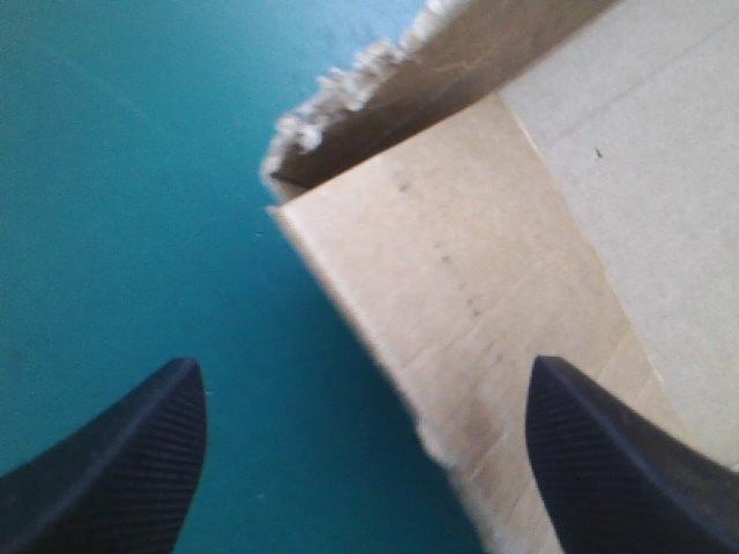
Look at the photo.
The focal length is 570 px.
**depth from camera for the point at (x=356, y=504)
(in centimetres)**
24.6 centimetres

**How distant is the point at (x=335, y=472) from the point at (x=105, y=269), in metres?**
0.133 metres

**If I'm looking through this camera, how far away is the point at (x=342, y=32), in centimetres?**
22.7 centimetres

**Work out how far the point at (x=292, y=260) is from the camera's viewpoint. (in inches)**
9.4 inches

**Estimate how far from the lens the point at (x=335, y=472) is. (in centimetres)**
24.6 centimetres

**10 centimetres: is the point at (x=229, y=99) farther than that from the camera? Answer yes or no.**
Yes

